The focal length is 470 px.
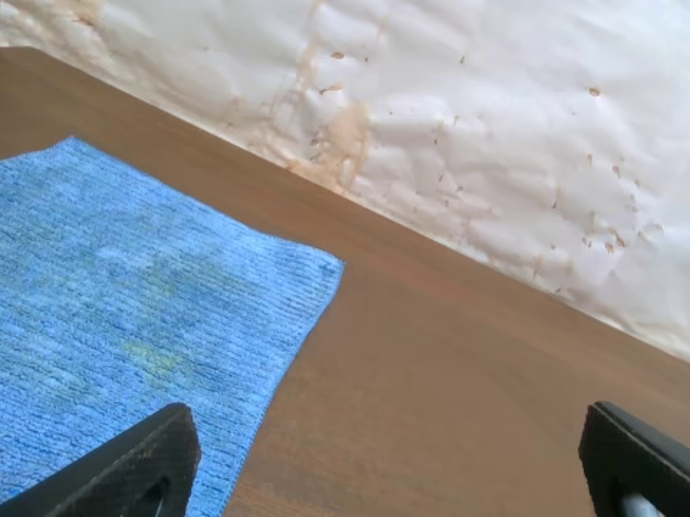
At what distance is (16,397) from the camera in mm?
251

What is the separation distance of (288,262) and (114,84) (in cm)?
39.4

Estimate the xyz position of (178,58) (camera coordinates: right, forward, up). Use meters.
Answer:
(-0.208, 0.604, 0.253)

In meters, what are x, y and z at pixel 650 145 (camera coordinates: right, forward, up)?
(0.365, 0.528, 0.135)

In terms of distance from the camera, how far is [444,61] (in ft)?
1.782

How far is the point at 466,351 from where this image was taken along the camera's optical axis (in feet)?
1.440

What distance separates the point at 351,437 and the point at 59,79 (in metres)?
0.556

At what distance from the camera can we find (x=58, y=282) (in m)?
0.324

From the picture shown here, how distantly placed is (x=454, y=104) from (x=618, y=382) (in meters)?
0.375

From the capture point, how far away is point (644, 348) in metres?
0.601

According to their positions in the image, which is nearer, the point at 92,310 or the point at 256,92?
the point at 92,310

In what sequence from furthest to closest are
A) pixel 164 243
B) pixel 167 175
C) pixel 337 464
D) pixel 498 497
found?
1. pixel 167 175
2. pixel 164 243
3. pixel 498 497
4. pixel 337 464

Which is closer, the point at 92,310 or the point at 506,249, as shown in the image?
the point at 92,310

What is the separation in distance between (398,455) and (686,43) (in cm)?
53.4

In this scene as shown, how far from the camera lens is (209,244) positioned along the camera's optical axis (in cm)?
42.1

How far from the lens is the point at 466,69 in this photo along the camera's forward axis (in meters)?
0.541

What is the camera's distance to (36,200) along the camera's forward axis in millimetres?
386
